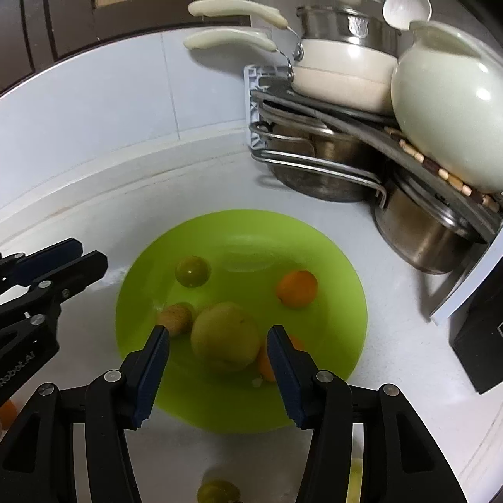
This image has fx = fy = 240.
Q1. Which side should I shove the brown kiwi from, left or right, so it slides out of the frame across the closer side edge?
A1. right

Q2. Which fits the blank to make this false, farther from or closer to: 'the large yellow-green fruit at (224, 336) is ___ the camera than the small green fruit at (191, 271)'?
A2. farther from

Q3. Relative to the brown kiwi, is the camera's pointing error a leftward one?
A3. no

